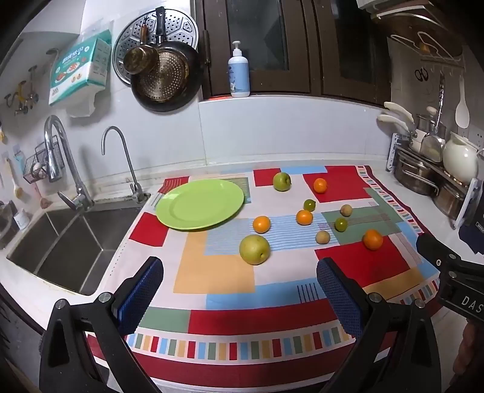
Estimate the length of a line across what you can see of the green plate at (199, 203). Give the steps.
Actual size ~ 22.0 cm
Edges: (156, 214), (243, 194)
Size in pixels = sqrt((243 - 156)**2 + (214 - 194)**2) = 89 px
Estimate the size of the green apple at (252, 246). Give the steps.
Actual size ~ 4.9 cm
Edges: (246, 236), (263, 262)
Size in pixels = sqrt((263 - 246)**2 + (262 - 236)**2) = 31 px
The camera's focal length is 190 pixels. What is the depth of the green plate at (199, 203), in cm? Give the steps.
Depth = focal length * actual size / size in pixels = 190 * 22.0 / 89 = 47.0 cm
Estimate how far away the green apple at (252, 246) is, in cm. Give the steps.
Depth = focal length * actual size / size in pixels = 190 * 4.9 / 31 = 30.0 cm
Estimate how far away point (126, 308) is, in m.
0.062
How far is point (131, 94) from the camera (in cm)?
44.0
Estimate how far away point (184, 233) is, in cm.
37.5
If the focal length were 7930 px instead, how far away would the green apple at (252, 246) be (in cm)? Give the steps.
Depth = focal length * actual size / size in pixels = 7930 * 4.9 / 31 = 1253.5 cm
